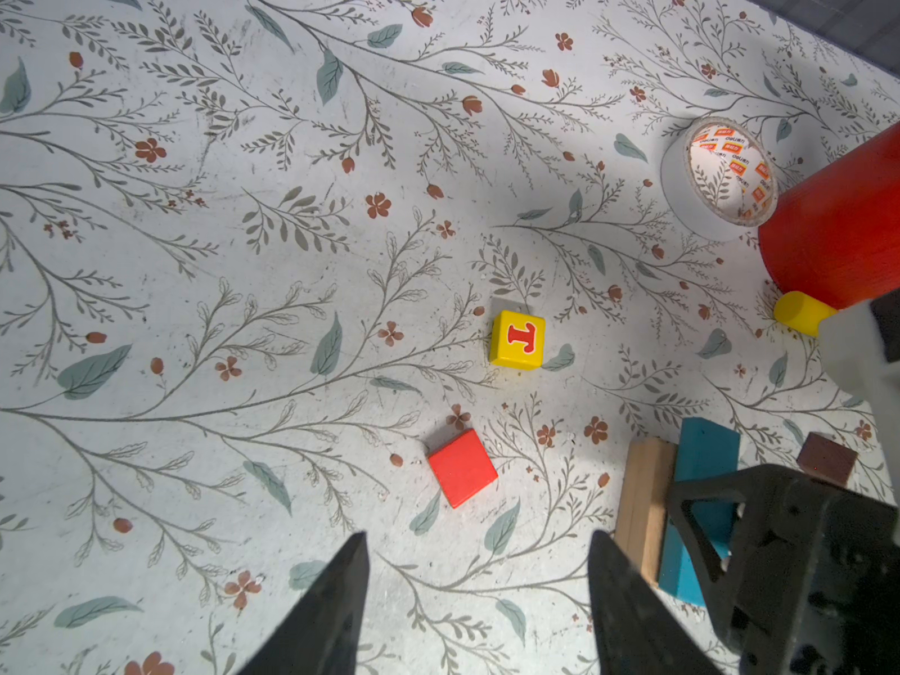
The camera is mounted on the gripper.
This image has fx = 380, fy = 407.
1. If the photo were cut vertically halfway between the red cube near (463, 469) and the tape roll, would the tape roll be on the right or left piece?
right
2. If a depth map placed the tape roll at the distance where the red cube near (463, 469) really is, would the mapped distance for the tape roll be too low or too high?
too low
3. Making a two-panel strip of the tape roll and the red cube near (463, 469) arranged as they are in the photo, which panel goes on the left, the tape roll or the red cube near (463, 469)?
the red cube
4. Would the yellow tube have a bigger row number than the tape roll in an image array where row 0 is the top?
yes
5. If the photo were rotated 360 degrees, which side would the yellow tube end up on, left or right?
right
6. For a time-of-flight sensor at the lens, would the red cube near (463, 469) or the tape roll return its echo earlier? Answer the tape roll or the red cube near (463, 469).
the red cube
